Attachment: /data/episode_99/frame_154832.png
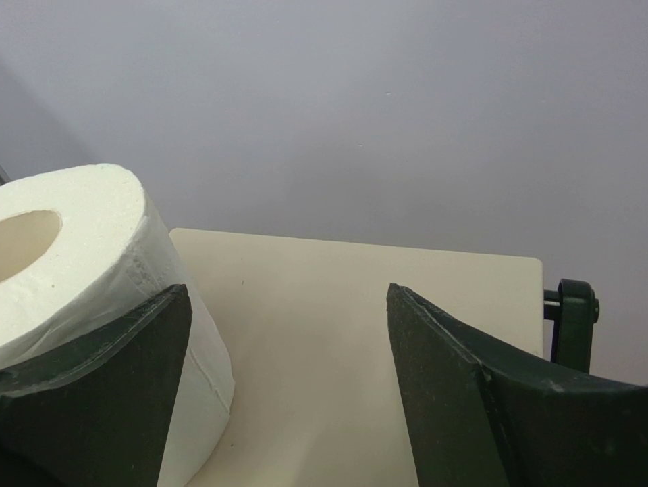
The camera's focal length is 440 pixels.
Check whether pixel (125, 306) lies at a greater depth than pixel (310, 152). no
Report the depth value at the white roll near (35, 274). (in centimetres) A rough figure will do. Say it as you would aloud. twelve centimetres
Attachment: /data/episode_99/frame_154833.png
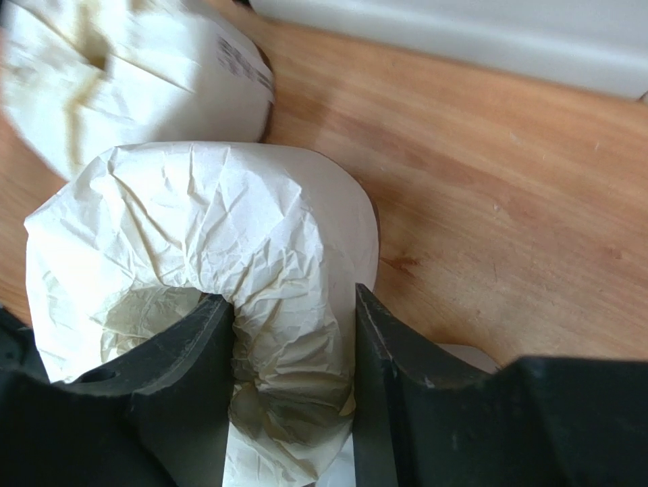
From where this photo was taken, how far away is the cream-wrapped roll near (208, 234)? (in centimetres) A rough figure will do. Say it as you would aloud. twelve centimetres
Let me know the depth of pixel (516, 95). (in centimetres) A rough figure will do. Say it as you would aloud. twenty-five centimetres
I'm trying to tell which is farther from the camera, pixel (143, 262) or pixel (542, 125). pixel (542, 125)
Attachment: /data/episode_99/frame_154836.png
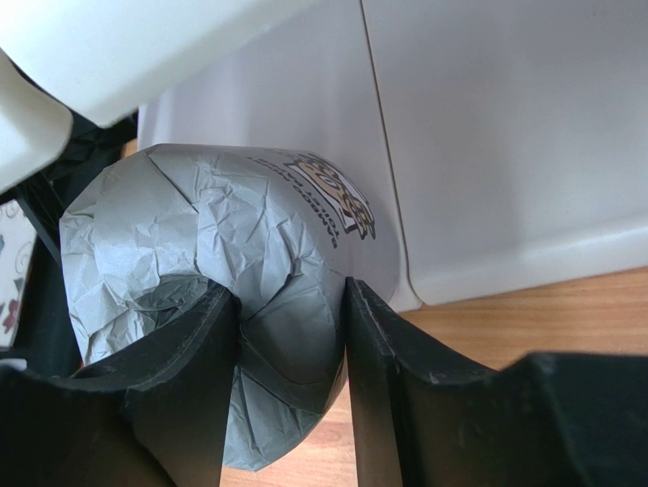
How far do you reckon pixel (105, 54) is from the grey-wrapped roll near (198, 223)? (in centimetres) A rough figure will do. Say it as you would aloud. seven centimetres
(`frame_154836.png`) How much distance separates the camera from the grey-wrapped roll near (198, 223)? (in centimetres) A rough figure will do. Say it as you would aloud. thirteen centimetres
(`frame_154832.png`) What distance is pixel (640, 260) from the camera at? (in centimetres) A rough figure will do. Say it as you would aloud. thirty-five centimetres
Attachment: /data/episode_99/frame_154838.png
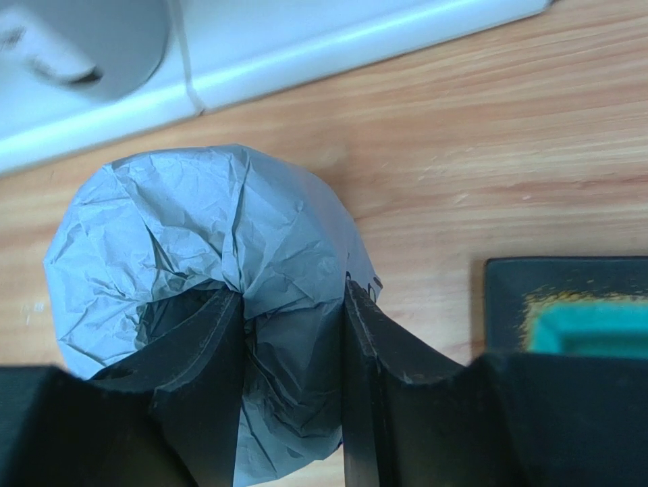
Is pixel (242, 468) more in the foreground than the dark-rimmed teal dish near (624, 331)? yes
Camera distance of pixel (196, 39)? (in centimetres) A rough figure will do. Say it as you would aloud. twenty-nine centimetres
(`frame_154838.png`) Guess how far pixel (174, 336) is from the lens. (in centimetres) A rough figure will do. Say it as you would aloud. nine centimetres
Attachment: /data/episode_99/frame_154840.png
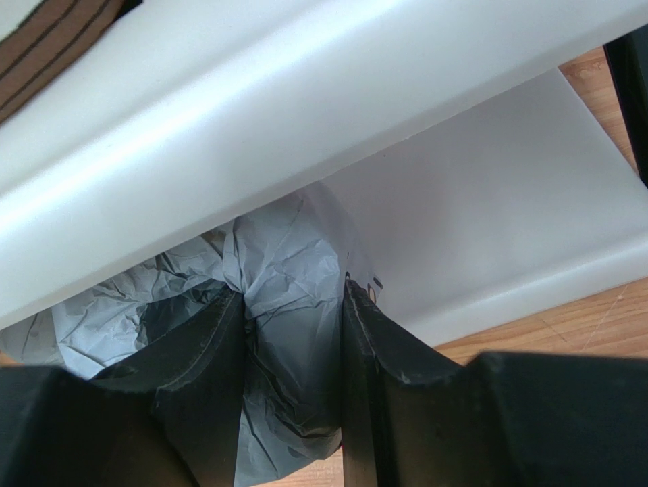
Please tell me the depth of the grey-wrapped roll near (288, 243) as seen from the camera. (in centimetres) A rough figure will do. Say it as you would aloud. twelve centimetres
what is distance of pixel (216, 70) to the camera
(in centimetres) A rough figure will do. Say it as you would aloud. seven centimetres
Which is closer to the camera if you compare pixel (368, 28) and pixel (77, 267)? pixel (368, 28)
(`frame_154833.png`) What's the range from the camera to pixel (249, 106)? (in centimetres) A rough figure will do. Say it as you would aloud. twenty-five centimetres
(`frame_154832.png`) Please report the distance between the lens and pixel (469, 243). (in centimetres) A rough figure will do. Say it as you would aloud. forty-one centimetres
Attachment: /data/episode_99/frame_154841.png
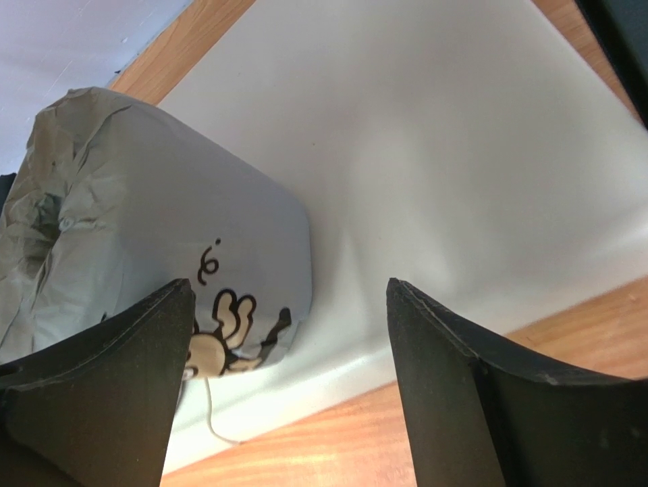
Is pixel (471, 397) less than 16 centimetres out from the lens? yes
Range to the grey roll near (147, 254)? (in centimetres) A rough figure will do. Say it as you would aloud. fourteen centimetres
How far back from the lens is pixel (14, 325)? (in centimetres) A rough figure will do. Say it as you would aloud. fourteen centimetres
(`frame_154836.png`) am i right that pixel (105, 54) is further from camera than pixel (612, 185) no
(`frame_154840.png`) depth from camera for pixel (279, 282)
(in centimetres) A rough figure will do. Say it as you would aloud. twelve centimetres
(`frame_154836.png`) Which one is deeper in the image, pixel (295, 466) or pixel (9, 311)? pixel (9, 311)
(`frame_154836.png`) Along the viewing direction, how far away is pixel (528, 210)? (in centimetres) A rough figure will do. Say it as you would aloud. twenty-one centimetres
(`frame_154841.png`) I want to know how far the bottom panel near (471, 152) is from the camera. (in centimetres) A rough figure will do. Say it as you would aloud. nineteen centimetres
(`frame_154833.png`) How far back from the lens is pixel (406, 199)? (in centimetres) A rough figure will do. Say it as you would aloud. twenty-seven centimetres
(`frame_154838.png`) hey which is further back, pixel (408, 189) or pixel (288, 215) pixel (408, 189)
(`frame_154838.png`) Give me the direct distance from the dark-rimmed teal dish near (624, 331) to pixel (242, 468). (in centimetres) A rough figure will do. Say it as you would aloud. twenty-three centimetres
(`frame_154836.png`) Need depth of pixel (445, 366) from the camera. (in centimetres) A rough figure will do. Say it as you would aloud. eight centimetres
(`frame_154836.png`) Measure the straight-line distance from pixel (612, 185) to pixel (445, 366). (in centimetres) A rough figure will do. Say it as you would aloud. seventeen centimetres
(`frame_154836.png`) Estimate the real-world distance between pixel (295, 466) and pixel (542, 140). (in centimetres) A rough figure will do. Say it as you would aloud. twenty-two centimetres
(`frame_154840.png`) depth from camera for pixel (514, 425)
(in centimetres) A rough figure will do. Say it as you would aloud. three centimetres
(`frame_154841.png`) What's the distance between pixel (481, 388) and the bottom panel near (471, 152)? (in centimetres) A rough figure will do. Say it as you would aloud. thirteen centimetres
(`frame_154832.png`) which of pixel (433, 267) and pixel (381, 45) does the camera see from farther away pixel (381, 45)
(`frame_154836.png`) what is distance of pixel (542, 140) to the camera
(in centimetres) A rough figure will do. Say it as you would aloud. twenty-two centimetres
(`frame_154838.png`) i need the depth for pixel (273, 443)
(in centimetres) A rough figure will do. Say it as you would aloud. thirteen centimetres
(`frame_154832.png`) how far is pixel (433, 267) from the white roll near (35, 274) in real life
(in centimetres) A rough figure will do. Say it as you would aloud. eighteen centimetres
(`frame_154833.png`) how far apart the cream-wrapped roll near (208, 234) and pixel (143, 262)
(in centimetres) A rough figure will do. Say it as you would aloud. two centimetres
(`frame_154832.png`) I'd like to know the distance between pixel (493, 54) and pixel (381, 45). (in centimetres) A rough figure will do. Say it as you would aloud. eight centimetres
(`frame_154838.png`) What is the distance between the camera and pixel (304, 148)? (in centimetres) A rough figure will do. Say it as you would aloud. twenty-nine centimetres
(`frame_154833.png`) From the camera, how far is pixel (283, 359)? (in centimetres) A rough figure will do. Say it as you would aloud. twelve centimetres
